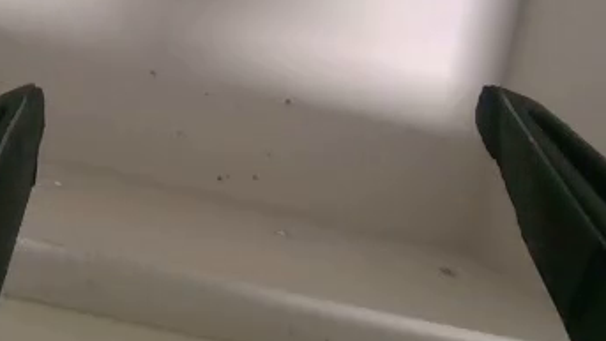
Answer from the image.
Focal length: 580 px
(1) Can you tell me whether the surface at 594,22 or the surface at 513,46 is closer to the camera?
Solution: The surface at 594,22
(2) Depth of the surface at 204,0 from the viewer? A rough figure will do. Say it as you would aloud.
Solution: Twenty-eight centimetres
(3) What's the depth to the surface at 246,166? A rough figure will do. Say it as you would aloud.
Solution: Thirty centimetres
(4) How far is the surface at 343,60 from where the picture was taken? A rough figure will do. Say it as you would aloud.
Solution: Twenty-nine centimetres
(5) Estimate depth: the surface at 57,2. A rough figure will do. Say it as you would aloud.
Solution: Twenty-seven centimetres
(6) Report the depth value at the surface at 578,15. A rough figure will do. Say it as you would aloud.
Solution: Twenty-six centimetres
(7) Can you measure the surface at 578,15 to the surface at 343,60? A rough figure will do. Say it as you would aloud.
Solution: Ten centimetres
